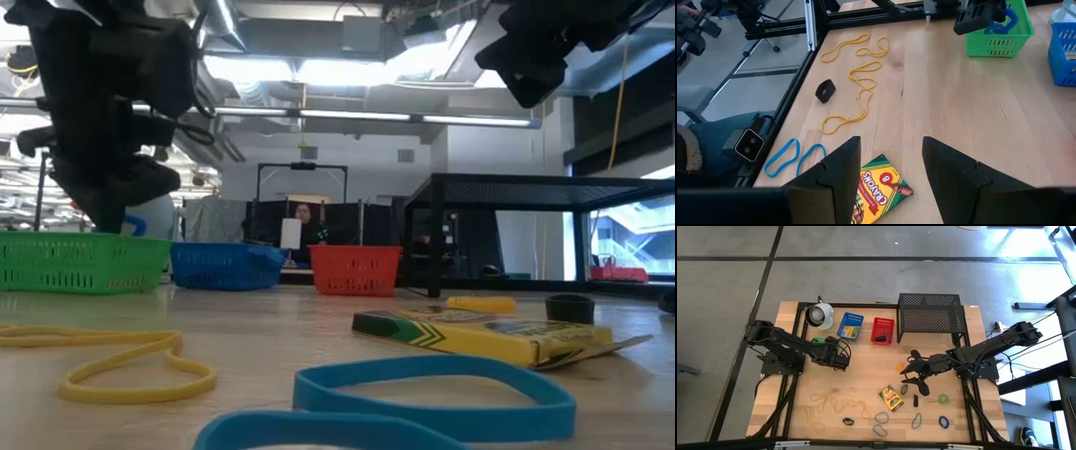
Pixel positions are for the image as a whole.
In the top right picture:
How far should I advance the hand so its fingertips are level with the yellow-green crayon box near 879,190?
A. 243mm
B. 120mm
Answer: B. 120mm
